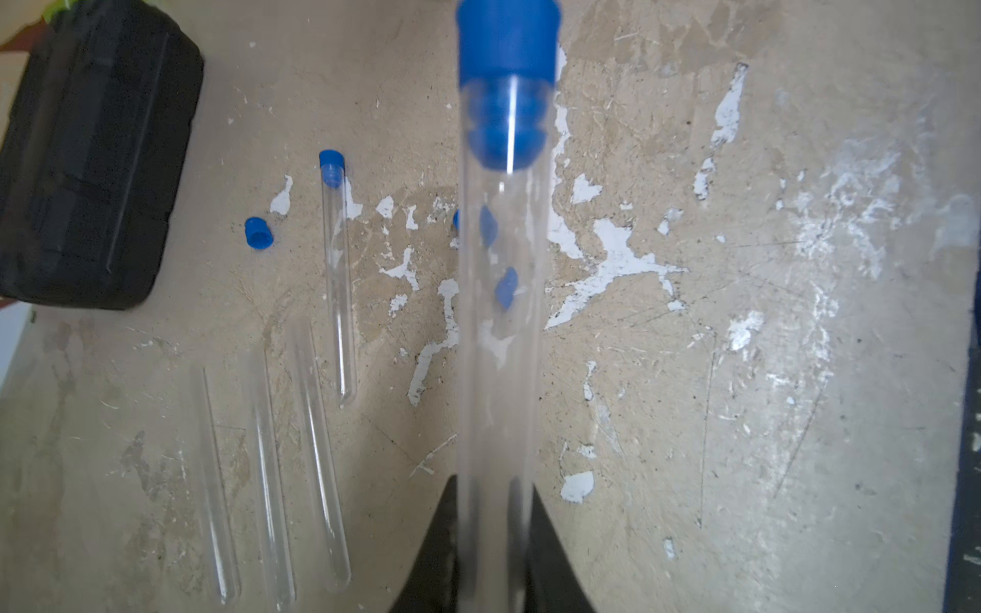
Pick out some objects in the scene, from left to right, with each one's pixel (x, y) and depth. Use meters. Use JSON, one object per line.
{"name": "clear glass test tube", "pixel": [210, 497], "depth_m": 0.238}
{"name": "blue plastic cap", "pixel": [259, 236], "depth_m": 0.254}
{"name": "clear glass test tube", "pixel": [279, 585], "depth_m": 0.208}
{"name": "clear glass test tube", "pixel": [329, 529], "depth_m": 0.204}
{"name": "blue plastic cap", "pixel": [331, 162], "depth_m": 0.237}
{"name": "clear glass test tube", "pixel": [332, 169], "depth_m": 0.238}

